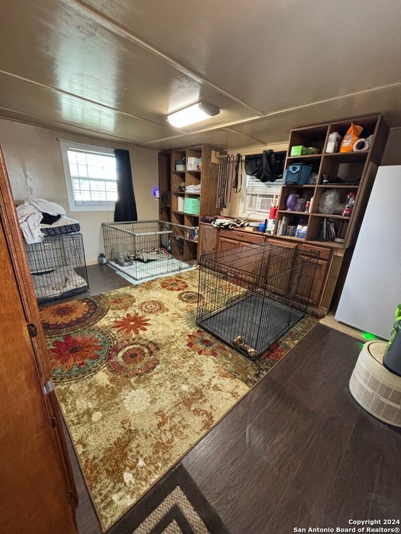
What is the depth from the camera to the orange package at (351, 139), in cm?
221.3
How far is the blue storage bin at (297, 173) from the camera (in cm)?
267.8
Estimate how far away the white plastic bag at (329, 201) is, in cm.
256.4
